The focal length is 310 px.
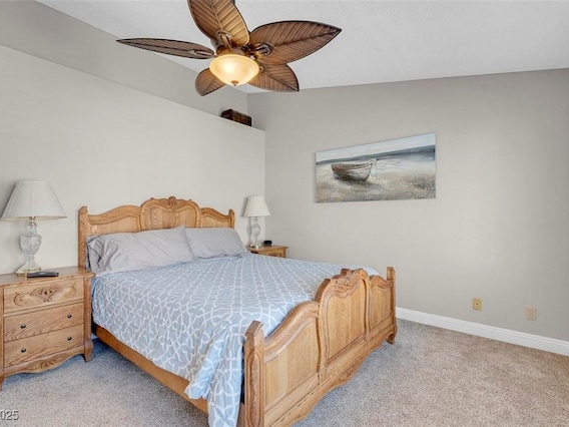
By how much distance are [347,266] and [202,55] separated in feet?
6.65

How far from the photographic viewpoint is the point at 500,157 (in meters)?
2.95

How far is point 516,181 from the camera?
9.44ft

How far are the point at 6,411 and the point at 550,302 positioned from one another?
13.6 ft

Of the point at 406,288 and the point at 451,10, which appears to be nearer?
the point at 451,10

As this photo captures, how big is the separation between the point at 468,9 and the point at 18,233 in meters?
3.74

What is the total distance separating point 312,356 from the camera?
177 centimetres

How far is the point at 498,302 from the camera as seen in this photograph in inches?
118

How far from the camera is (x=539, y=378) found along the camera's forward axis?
90.5 inches

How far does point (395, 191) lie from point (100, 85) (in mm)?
3230

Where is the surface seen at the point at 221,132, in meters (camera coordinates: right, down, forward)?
(-0.84, -1.07, 4.16)

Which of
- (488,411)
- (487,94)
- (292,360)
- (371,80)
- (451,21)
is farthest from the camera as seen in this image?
(371,80)

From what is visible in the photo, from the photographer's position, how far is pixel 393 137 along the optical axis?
3.56 metres

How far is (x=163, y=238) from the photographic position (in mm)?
3051

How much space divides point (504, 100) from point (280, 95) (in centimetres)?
265

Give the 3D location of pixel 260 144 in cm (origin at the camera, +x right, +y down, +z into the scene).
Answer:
(-35, -103, 467)

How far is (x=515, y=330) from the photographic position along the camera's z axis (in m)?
2.91

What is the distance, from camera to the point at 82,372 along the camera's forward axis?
7.74 ft

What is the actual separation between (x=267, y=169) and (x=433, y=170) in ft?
7.52

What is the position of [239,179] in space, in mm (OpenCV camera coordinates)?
(-629, -472, 4394)

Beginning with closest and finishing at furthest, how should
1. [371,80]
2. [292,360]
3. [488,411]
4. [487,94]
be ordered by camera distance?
[292,360] < [488,411] < [487,94] < [371,80]

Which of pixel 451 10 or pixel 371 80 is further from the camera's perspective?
pixel 371 80

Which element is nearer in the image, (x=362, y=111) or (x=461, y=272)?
(x=461, y=272)
